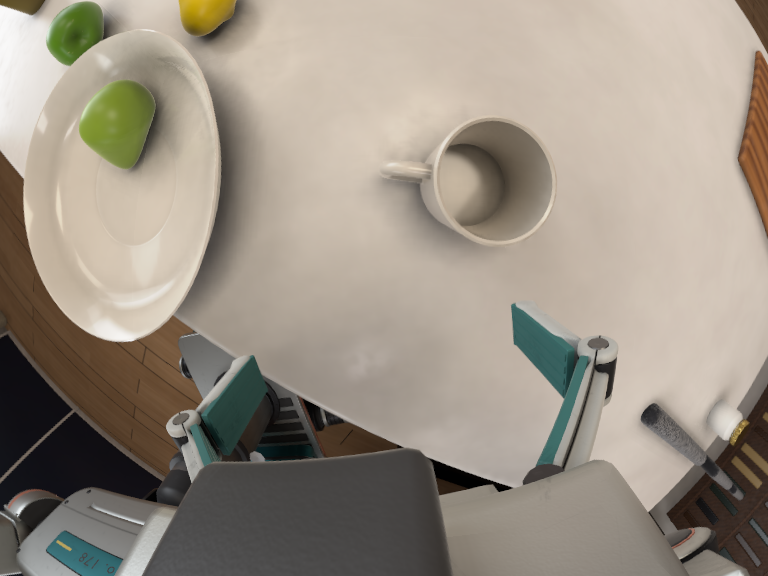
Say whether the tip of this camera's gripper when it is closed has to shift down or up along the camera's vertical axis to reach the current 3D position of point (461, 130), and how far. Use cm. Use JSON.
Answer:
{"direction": "up", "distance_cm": 13.6}

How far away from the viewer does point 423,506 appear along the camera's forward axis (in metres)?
0.025

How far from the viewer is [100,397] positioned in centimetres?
147.1

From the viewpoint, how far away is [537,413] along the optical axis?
36.2cm

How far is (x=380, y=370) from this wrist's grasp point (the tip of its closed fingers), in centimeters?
17.9

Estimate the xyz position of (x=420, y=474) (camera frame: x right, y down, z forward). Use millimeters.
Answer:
(4, 19, 29)

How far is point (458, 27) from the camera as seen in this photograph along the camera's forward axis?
23.9 cm

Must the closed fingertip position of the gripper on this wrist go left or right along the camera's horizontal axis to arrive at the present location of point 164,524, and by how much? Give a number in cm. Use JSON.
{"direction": "left", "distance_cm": 4.4}

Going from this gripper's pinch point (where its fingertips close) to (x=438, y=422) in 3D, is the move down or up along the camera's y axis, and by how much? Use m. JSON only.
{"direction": "down", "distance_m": 0.128}

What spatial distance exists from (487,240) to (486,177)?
0.105 meters

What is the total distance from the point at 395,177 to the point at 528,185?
110 mm

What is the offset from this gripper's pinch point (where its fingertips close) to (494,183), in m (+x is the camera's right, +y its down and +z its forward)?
(0.105, -0.133, 0.110)

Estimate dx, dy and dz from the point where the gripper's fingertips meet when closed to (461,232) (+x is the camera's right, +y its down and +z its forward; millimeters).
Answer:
(51, -71, 35)

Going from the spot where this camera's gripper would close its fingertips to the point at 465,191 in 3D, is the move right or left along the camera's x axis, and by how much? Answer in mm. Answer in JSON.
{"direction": "right", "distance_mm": 76}

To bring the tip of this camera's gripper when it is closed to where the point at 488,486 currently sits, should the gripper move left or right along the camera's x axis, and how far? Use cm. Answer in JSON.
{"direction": "right", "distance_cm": 2.1}

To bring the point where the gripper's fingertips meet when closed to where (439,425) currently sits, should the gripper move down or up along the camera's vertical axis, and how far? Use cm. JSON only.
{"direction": "down", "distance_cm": 13.3}

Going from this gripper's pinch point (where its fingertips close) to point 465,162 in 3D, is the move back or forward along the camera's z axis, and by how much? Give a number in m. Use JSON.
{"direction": "forward", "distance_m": 0.105}

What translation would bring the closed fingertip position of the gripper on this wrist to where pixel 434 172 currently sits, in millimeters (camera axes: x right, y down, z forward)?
(33, -108, 24)

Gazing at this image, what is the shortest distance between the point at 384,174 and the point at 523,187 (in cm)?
11.8

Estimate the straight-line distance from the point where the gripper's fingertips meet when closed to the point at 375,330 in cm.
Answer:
15.7
